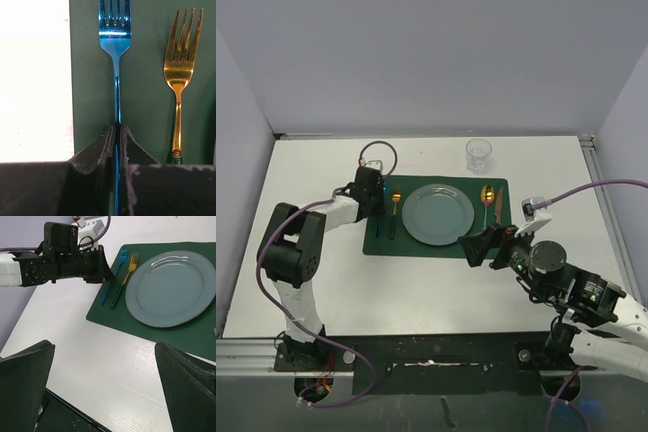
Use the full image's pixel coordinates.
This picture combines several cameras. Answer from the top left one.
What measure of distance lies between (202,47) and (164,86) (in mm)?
42

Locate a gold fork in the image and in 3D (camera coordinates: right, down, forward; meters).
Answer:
(181, 73), at (0.054, -0.026, 0.132)

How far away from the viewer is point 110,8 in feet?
0.412

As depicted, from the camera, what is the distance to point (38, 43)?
5.44 inches

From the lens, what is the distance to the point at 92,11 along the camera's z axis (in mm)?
134

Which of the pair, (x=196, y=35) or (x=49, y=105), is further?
(x=49, y=105)

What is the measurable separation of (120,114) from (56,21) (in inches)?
3.16

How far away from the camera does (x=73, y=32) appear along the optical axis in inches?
5.37

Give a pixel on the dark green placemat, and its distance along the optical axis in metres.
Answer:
[148,87], 0.142 metres

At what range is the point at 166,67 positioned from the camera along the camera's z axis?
13.3 centimetres

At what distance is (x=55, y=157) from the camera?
152 mm

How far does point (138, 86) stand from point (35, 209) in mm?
121

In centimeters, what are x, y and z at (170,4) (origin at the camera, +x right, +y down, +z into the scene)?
(4.6, -7.7, 13.2)

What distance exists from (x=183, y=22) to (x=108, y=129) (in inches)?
3.67

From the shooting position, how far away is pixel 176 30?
0.133 metres

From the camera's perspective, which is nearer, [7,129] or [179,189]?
[179,189]

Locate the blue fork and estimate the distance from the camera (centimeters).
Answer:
(115, 39), 12.7 centimeters

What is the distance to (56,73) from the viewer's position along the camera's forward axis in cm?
14.1

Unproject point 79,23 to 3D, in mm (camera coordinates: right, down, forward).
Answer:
(-21, -61, 135)
